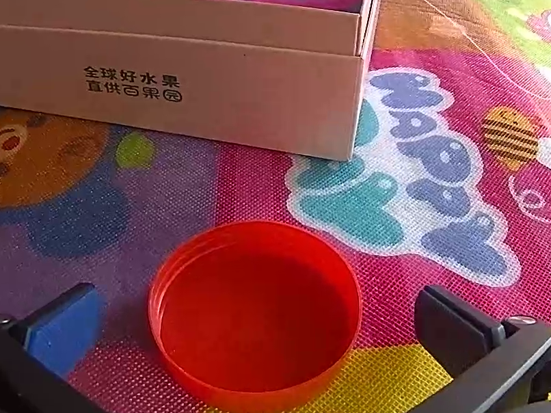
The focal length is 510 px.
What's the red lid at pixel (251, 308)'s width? 61 mm
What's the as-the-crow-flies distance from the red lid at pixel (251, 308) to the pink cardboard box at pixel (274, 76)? 97 mm
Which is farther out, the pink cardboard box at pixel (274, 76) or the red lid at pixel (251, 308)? the pink cardboard box
